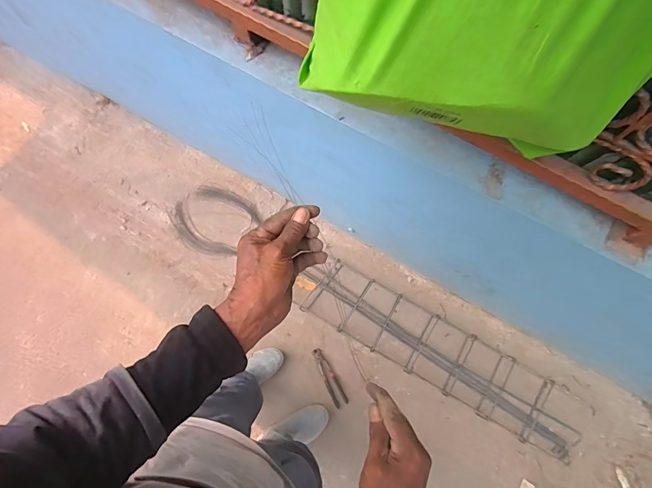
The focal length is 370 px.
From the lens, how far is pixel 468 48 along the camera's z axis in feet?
1.12

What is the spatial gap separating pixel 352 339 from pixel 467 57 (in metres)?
1.15

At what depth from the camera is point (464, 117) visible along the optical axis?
0.42 m

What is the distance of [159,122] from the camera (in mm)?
1481

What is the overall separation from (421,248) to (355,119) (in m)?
0.78

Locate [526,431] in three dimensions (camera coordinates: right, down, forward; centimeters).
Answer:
(68.3, 64.0, 125.3)

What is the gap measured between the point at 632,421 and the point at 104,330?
1.89m

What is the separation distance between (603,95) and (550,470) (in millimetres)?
1354

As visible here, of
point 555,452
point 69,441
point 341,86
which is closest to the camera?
point 69,441

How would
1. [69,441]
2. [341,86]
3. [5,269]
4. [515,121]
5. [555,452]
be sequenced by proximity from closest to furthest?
[69,441] < [515,121] < [341,86] < [555,452] < [5,269]

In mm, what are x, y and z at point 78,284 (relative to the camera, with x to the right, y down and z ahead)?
(-935, 154, 1393)

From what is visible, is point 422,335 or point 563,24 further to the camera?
point 422,335

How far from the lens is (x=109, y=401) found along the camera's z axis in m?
0.32

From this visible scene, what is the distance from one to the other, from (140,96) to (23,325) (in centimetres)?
94.8

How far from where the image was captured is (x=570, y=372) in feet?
4.37

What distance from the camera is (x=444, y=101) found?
39.0cm

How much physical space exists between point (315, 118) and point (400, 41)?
3.539 ft

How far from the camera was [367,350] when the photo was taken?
1349mm

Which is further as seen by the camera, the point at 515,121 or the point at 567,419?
the point at 567,419

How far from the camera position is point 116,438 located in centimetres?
31.5

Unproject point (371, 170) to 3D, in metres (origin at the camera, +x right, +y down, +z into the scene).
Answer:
(0.174, -0.281, 1.405)

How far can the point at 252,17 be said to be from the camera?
71.5 cm

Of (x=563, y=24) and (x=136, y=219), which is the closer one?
(x=563, y=24)
